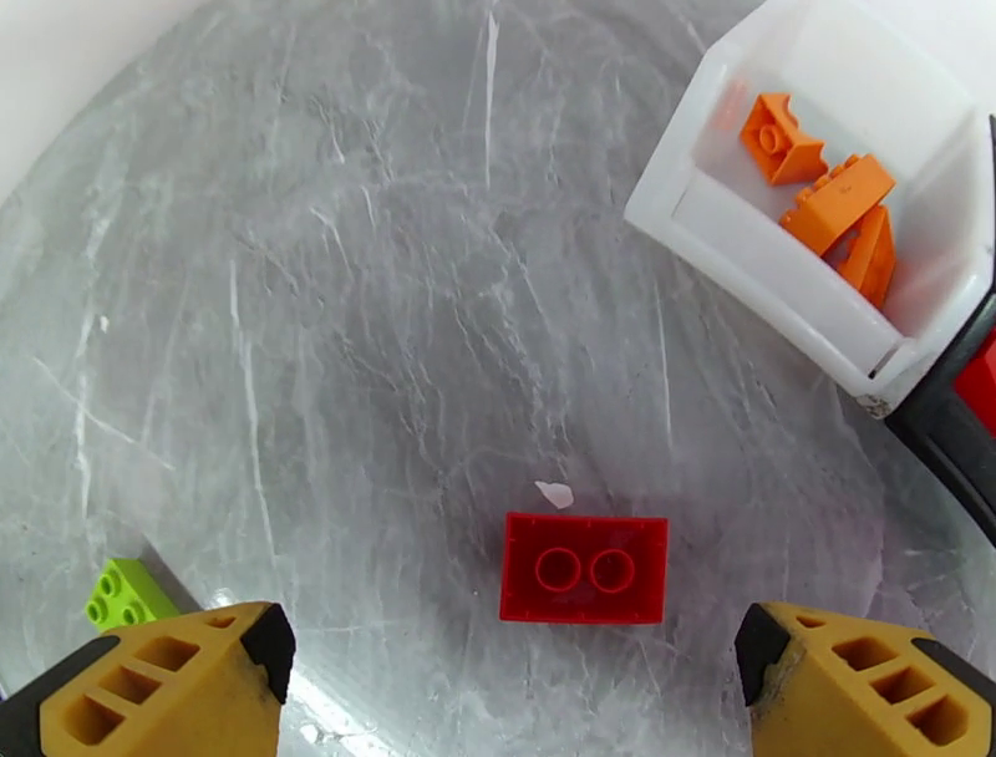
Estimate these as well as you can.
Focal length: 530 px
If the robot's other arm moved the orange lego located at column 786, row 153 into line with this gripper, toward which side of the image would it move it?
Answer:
left
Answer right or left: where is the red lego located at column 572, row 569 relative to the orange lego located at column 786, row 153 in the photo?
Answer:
left
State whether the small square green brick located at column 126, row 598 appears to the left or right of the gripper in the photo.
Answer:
left
